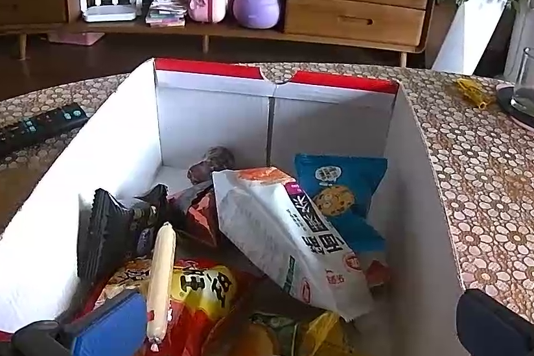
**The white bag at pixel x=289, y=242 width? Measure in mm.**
50

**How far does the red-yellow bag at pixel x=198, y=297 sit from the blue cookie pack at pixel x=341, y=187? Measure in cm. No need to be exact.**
12

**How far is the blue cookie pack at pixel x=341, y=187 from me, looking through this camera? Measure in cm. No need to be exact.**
32

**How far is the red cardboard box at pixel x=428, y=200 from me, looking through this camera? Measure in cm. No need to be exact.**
27

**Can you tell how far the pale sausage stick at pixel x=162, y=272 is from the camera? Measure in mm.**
255

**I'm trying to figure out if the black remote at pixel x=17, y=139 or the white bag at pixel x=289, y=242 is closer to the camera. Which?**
white bag

